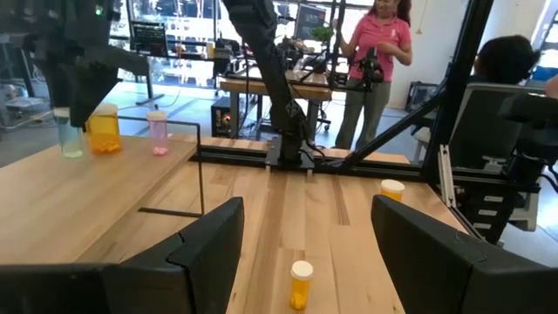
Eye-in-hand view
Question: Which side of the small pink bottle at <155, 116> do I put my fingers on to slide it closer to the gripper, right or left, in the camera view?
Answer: left

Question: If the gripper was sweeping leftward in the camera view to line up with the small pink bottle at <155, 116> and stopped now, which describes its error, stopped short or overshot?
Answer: stopped short

